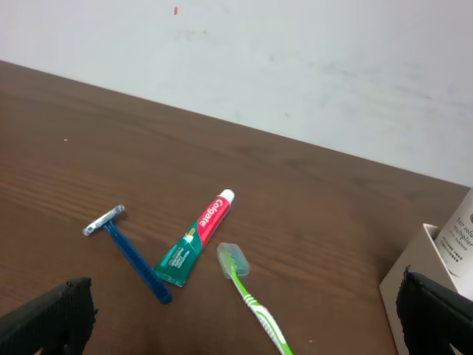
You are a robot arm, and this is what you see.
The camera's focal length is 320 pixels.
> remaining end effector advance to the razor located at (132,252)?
Only counting the approach direction, the razor located at (132,252) is forward of the fingertip plane by 16.4 centimeters.
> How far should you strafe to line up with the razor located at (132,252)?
Lining my fingers up with the razor located at (132,252) takes a sideways move of 9.9 centimeters left.
